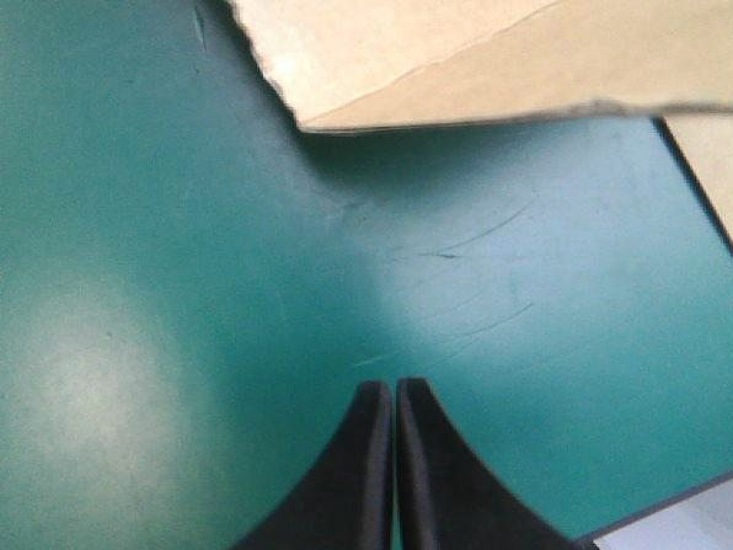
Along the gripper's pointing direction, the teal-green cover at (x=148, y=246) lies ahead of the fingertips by 50 millimetres.
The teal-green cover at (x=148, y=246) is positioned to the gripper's left.
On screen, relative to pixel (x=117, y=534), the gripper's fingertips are higher.
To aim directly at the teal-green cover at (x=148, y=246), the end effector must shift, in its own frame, up.
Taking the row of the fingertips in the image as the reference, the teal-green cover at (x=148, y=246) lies above it.
